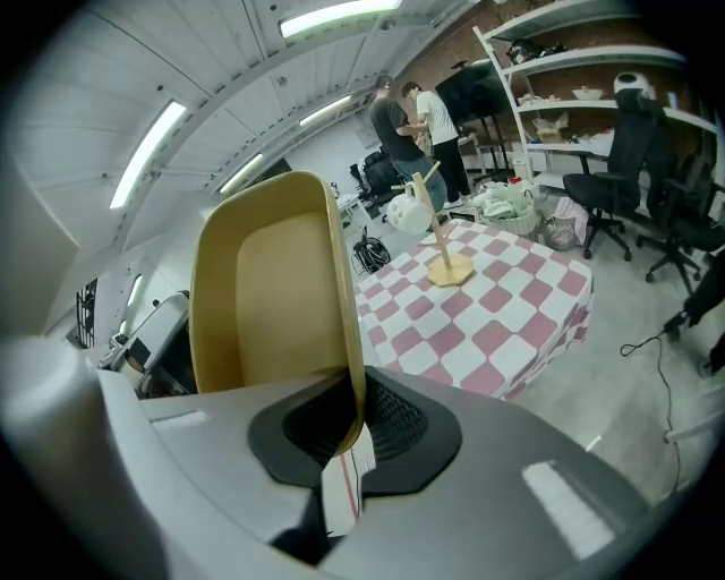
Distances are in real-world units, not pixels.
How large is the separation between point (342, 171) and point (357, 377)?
5896 mm

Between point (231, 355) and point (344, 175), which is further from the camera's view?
point (344, 175)

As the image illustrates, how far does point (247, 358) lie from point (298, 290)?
0.260ft

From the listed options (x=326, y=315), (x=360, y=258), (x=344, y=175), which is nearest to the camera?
(x=326, y=315)

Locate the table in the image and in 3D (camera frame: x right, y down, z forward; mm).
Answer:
(499, 307), at (356, 58, 374)

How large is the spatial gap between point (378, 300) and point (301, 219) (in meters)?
0.54

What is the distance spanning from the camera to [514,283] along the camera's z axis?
38.6cm

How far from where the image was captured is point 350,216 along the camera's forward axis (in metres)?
4.32

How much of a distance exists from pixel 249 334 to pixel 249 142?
4503 mm

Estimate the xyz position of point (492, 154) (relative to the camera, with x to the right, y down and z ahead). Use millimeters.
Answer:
(2019, -2041, 1881)

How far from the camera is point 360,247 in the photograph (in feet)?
5.94

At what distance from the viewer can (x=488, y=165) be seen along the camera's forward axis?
221.2 centimetres

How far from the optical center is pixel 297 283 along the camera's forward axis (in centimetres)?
12.7

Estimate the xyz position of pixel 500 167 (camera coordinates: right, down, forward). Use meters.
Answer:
(2.257, -1.945, 2.008)

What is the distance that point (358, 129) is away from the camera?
13.517 ft

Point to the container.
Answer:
(273, 296)

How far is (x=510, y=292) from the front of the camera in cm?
38.0

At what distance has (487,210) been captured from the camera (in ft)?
3.01

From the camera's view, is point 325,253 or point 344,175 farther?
point 344,175
